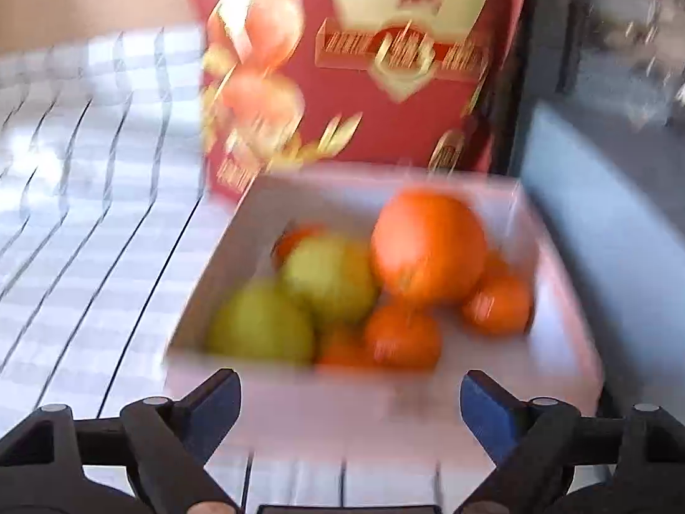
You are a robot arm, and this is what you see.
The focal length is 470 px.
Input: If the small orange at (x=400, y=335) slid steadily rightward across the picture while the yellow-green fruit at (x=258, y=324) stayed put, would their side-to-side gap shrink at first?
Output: no
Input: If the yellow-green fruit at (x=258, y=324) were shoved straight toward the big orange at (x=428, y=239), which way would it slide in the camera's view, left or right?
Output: right
